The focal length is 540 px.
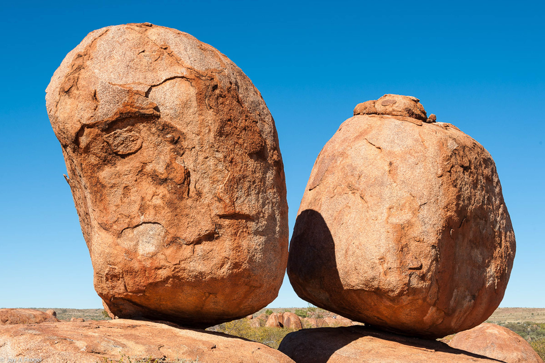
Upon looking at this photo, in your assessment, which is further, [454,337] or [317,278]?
[454,337]

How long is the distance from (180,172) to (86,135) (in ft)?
2.90

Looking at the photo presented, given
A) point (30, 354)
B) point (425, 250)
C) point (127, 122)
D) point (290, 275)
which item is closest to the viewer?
point (30, 354)

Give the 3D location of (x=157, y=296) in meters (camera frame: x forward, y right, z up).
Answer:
(5.07, -1.08, -1.08)

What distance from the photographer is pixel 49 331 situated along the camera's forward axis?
4160mm

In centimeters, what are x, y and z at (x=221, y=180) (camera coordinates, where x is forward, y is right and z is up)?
(495, -47, 1)

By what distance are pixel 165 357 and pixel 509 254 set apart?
5.17m

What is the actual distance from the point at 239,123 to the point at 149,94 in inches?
34.7

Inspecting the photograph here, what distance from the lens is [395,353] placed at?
6223 millimetres

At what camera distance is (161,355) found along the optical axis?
4254 mm

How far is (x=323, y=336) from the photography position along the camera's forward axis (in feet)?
22.3

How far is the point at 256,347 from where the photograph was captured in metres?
4.96

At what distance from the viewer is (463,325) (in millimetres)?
7000

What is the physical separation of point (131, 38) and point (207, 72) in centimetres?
78

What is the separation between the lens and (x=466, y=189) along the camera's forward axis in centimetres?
659

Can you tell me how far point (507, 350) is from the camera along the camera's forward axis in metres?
10.4

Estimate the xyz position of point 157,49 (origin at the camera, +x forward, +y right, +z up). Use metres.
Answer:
(5.05, -1.07, 1.23)

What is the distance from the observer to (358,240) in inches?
248

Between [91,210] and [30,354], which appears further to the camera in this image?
[91,210]

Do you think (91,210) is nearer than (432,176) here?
Yes

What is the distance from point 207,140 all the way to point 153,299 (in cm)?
159

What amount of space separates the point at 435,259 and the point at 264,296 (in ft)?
6.88

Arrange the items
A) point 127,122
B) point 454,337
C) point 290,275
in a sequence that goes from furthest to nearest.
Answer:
point 454,337 → point 290,275 → point 127,122
